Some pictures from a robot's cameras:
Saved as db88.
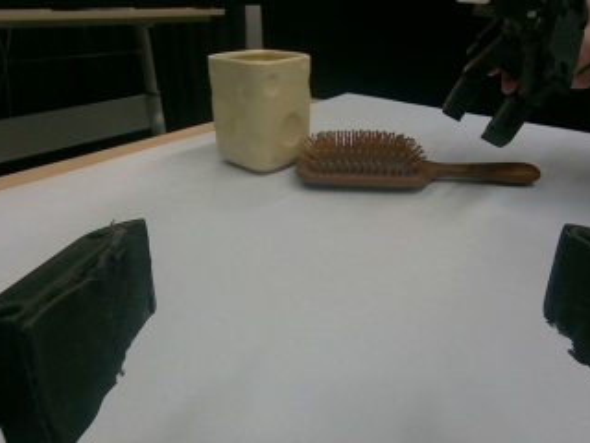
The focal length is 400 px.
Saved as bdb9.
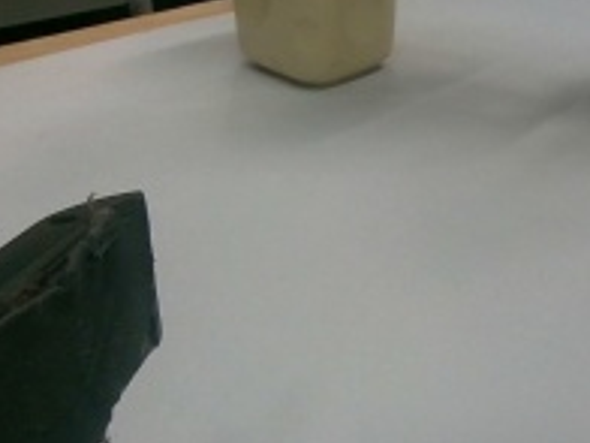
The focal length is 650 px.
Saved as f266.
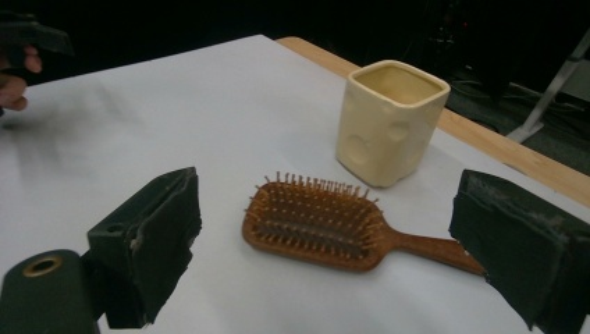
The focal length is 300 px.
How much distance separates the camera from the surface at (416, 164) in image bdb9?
It's roughly 12.5 inches from the lens.
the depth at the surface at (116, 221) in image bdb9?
I'd estimate 3.4 inches.
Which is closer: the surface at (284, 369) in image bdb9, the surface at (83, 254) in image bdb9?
I'd say the surface at (83, 254) in image bdb9.
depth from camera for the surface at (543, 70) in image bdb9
Around 16.7 inches.
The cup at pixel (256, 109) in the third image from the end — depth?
About 14.8 inches.
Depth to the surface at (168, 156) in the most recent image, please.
Approximately 14.4 inches.
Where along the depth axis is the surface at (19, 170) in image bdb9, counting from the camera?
That's 12.7 inches.
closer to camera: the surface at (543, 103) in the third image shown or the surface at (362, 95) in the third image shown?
I'd say the surface at (362, 95) in the third image shown.
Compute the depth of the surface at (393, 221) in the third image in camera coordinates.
The surface at (393, 221) in the third image sits about 12.0 inches away.
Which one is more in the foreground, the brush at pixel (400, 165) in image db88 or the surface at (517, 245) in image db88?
The closer one is the surface at (517, 245) in image db88.
